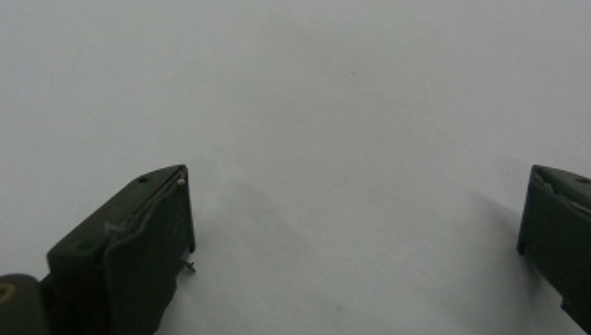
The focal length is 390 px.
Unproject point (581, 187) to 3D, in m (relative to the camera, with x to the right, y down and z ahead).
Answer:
(0.056, 0.004, 0.072)

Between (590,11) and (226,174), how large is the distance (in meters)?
0.149

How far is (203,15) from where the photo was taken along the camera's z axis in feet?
0.488

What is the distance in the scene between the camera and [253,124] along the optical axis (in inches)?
4.94

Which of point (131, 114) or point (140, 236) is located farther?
point (131, 114)

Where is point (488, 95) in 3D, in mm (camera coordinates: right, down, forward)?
(65, -24, 126)

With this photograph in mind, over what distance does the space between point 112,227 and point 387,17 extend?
0.121 metres

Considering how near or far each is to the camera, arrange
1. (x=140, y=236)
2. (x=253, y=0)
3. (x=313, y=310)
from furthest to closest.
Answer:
(x=253, y=0)
(x=313, y=310)
(x=140, y=236)

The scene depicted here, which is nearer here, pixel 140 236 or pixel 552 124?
pixel 140 236

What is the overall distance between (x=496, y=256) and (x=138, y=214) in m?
0.089

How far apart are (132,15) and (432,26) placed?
0.368ft

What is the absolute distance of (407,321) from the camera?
9.7 cm

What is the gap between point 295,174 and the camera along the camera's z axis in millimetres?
117

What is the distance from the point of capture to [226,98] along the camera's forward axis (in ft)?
0.429

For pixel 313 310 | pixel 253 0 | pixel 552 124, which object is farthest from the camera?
pixel 253 0

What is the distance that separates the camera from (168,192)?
79mm

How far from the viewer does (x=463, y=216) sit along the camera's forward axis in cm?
10.8

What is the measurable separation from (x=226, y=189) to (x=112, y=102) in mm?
51

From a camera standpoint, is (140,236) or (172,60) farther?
(172,60)

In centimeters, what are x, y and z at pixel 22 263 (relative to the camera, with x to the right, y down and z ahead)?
(-7.2, 2.5, 10.9)

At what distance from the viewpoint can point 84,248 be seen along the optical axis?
0.199 feet

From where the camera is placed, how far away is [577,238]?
6.8cm

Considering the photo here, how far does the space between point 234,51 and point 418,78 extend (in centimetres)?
6.5
